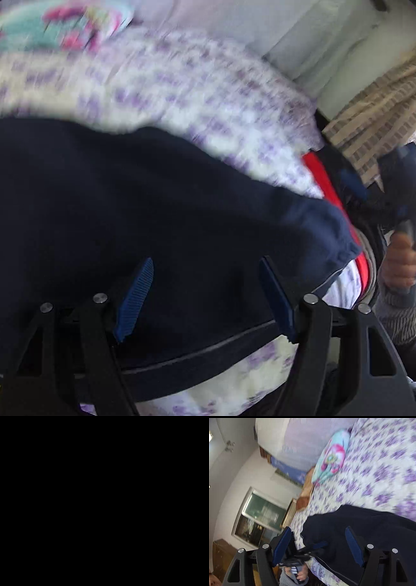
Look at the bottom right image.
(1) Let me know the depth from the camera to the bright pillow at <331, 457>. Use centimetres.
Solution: Close to 52.0 cm.
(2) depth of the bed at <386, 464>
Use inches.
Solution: Close to 8.2 in.
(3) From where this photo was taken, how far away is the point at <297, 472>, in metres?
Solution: The point at <297, 472> sits about 1.590 m away.
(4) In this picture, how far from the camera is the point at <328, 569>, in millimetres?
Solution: It's roughly 225 mm from the lens.
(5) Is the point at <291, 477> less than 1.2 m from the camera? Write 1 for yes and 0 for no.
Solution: 0
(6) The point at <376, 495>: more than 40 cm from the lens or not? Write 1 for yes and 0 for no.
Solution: 0
